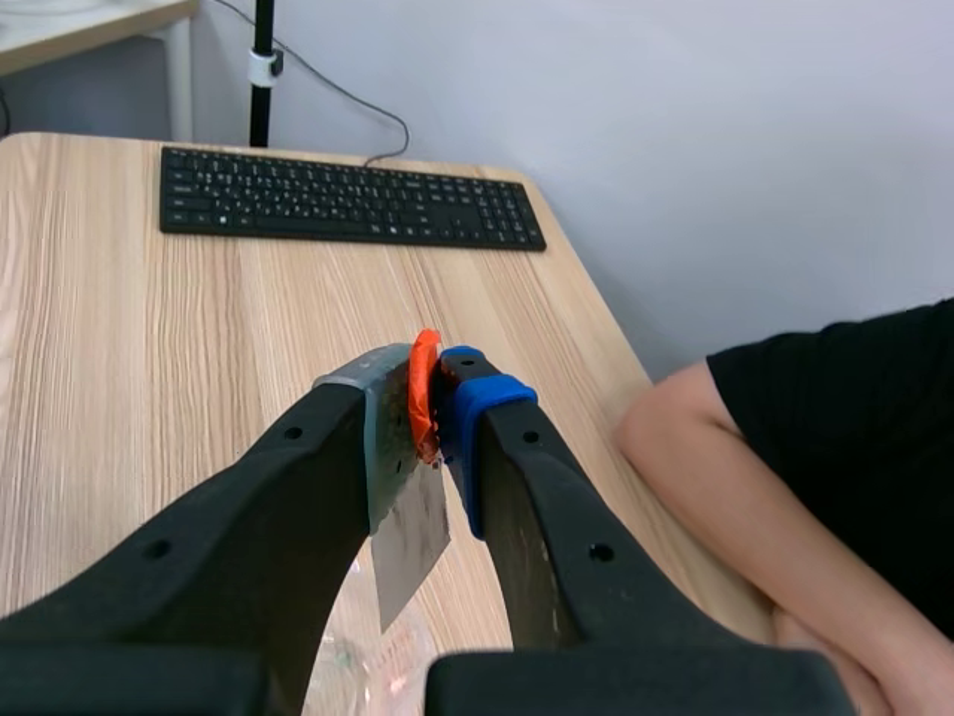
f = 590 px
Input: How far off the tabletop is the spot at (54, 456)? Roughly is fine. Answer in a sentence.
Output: Measured up from the tabletop, the spot at (54, 456) is at 0 centimeters.
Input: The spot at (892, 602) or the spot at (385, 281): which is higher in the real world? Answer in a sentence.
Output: Of the spot at (892, 602) and the spot at (385, 281), the spot at (892, 602) is higher.
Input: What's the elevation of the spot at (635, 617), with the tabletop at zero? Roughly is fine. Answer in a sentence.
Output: Measured up from the tabletop, the spot at (635, 617) is at 37 centimeters.
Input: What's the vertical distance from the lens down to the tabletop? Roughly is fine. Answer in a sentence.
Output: The camera is 42 centimeters above the tabletop.
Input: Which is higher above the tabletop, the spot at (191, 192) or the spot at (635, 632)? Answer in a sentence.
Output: The one that's higher is the spot at (635, 632).
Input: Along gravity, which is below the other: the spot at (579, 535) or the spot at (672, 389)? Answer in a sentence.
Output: Of the spot at (579, 535) and the spot at (672, 389), the spot at (672, 389) is lower.
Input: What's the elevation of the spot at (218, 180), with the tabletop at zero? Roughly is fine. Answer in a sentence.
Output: Measured up from the tabletop, the spot at (218, 180) is at 2 centimeters.
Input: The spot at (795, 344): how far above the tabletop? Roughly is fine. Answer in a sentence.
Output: Measured up from the tabletop, the spot at (795, 344) is at 15 centimeters.
